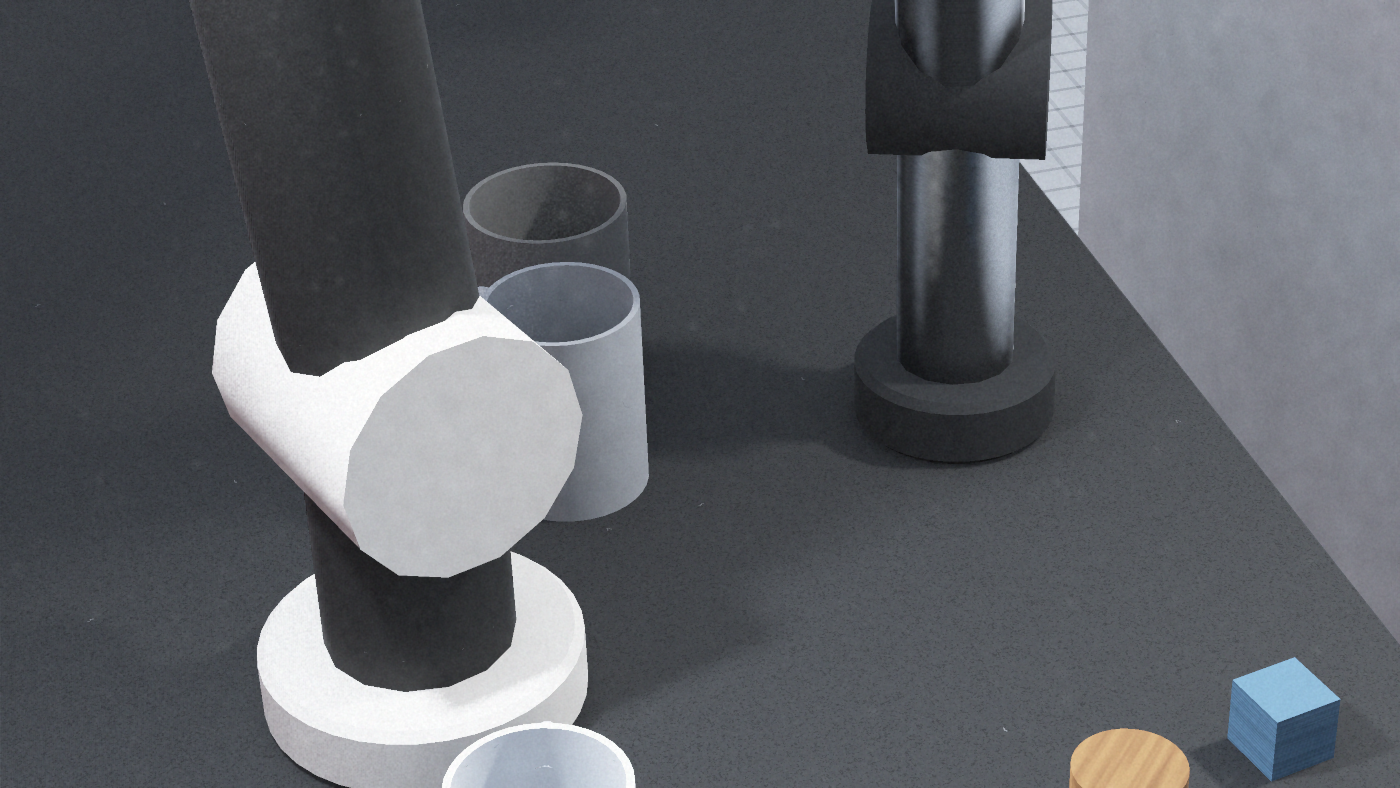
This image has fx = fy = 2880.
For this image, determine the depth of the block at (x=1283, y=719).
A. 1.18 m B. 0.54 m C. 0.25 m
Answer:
A
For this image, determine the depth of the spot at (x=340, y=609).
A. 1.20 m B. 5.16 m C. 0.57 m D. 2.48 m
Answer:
A
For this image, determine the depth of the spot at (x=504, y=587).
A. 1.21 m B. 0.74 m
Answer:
A
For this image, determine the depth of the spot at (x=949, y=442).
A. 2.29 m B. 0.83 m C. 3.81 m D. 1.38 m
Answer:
D
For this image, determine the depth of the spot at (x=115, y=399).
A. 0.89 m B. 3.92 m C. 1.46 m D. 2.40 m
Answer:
C
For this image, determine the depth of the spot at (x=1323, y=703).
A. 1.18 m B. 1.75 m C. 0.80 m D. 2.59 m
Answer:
A
